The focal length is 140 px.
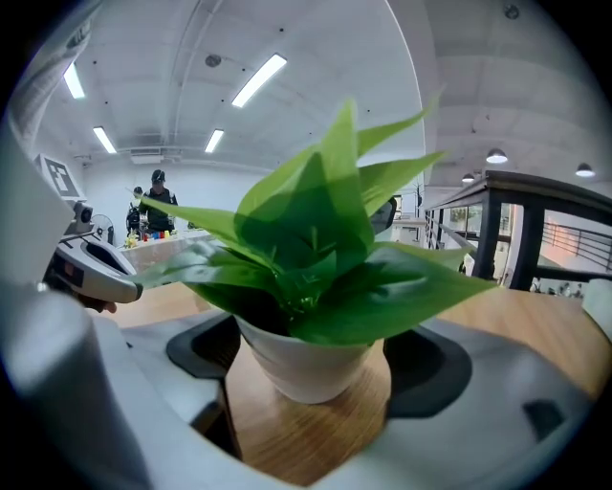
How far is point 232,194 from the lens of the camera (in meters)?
4.939

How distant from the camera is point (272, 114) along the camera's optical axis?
301.3 cm

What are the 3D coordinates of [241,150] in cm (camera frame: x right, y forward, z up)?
(-259.9, 447.3, 335.0)

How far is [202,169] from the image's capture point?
3.925m

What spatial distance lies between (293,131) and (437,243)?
4.977 metres

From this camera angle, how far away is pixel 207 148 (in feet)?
9.388

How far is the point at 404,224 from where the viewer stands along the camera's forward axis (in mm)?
1644

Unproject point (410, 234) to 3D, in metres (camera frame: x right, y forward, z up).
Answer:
(3.018, 3.897, 0.203)

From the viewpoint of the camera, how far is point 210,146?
9.285ft

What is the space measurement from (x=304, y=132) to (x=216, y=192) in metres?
3.703

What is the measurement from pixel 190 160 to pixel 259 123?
93.89 inches

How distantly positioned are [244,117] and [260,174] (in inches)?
111.77

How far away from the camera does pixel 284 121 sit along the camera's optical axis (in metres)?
3.401

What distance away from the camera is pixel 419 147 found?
324.4 centimetres

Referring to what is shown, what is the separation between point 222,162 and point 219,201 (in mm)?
1383

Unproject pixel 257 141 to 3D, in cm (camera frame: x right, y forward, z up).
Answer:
(-192.9, 432.7, 357.2)

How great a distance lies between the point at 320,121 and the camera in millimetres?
3511
